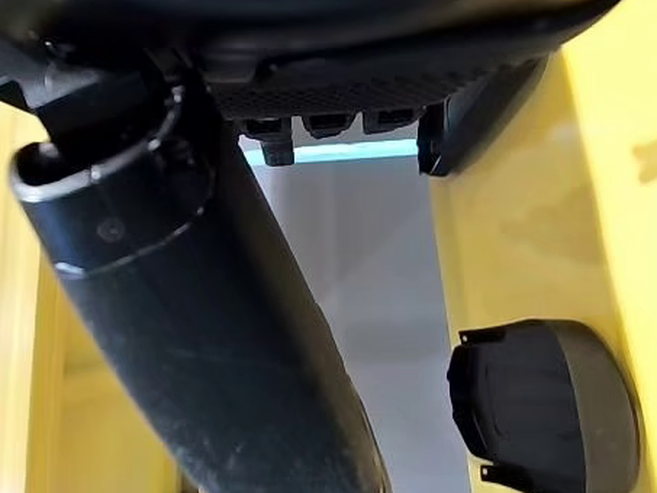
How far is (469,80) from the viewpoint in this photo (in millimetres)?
73

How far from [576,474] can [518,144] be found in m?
0.27

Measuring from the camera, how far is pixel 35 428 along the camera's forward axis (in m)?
0.21

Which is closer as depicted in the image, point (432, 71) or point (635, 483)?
point (432, 71)

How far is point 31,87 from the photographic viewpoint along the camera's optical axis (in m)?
0.05

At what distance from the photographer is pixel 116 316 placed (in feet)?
0.20

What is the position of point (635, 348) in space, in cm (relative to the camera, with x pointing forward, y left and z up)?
(31.6, -19.8, -6.6)

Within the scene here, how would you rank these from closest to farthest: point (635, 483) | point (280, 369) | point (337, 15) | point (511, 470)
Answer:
point (337, 15) → point (280, 369) → point (635, 483) → point (511, 470)

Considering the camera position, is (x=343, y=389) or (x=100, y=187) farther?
(x=343, y=389)

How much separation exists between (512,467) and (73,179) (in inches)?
19.55

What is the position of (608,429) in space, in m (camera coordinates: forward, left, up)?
(0.313, -0.179, -0.118)

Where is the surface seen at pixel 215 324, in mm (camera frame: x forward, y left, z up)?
(63, 16, -11)

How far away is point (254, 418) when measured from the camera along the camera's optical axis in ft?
0.23

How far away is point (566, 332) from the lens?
34.1 centimetres

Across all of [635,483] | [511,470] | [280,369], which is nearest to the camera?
[280,369]

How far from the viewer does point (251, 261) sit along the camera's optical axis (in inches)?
2.56

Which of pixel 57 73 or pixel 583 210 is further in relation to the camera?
pixel 583 210

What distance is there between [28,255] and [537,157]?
1.285 feet

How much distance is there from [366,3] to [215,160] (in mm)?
27

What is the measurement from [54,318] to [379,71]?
0.23m

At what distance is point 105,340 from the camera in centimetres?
6.2

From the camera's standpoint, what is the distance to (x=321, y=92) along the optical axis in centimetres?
7.1

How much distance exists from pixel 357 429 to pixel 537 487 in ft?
1.30
